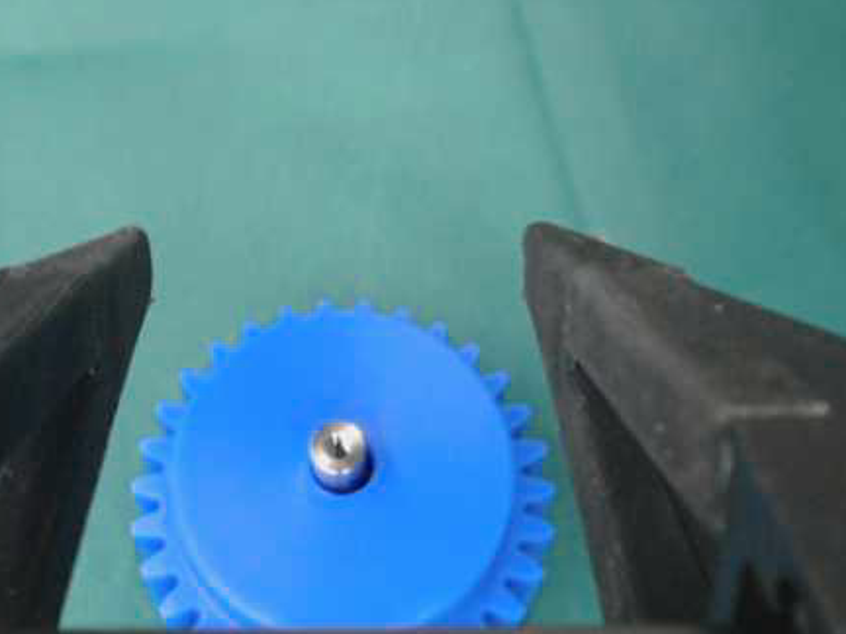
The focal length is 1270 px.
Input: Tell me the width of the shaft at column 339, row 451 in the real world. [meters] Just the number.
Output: 0.012
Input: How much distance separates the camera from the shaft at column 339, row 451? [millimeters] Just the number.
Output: 245
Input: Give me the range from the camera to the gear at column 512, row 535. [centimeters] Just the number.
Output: 24.6
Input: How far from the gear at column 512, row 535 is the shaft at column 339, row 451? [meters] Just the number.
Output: 0.037
